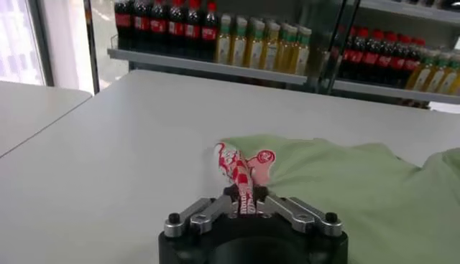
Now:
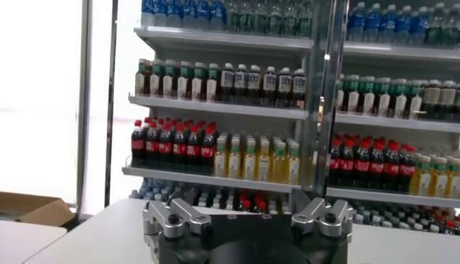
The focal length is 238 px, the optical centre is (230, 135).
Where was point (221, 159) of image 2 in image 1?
[224, 43]
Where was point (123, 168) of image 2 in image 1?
[108, 50]
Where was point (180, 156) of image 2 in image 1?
[177, 37]
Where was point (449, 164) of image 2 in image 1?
[450, 60]
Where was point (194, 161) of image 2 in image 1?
[193, 44]
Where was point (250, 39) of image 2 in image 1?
out of view
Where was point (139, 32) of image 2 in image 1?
out of view
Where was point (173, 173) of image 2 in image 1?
[171, 57]
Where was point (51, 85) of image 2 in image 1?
out of view
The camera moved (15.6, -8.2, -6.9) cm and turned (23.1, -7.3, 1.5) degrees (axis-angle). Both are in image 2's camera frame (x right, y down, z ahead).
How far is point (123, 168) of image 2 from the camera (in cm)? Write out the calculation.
Same point in image 1: (108, 50)
Lens distortion: small
Without the rotation = (108, 50) rotated by (-23.1, 7.3, -1.5) degrees = (149, 154)
Parallax in x = 149 - 123 = 26 px
Pixels from centre = 149 - 230 = -81 px
Depth = (focal length * move right - pixels from centre * move ahead) / parallax = (238 * 15.6 - (-81) * (-6.9)) / 26 = (3712.8 - 558.9) / 26 = 3153.9 / 26 = 121.3 cm
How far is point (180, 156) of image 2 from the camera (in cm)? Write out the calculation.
Same point in image 1: (177, 37)
Lens distortion: small
Without the rotation = (177, 37) rotated by (-23.1, 7.3, -1.5) degrees = (210, 140)
Parallax in x = 210 - 180 = 30 px
Pixels from centre = 210 - 230 = -20 px
Depth = (focal length * move right - pixels from centre * move ahead) / parallax = (238 * 15.6 - (-20) * (-6.9)) / 30 = (3712.8 - 138) / 30 = 3574.8 / 30 = 119.2 cm
